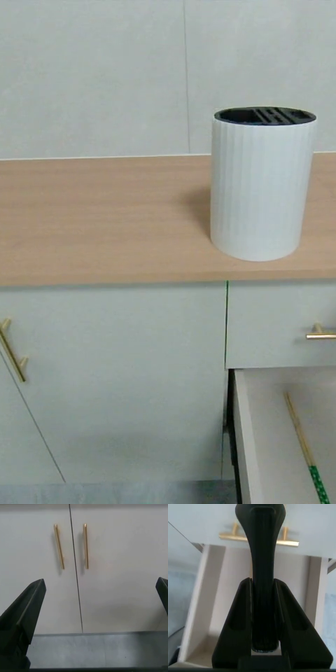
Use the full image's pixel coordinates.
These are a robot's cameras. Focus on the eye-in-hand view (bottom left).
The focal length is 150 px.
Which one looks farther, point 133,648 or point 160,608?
point 133,648

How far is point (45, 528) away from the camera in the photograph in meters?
0.452

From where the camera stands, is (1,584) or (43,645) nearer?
(1,584)

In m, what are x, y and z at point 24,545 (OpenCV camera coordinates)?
(-0.186, -0.135, 0.487)

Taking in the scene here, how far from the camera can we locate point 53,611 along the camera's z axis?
714mm

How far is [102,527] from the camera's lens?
45.0cm

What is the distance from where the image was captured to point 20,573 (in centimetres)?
56.5

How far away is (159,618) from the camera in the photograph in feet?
2.521

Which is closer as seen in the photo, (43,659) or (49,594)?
(49,594)

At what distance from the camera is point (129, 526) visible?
1.467 feet

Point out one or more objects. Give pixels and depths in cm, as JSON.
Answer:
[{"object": "cupboard doors", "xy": [72, 564], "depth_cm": 54.2}]

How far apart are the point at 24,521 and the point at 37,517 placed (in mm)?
39

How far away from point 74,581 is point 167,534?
355 mm

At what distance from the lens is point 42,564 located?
0.539 m

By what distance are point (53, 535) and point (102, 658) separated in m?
0.710

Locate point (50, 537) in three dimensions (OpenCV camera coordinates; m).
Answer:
(-0.102, -0.155, 0.471)

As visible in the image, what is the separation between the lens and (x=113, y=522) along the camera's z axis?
439 mm

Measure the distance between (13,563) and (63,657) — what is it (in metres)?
0.607
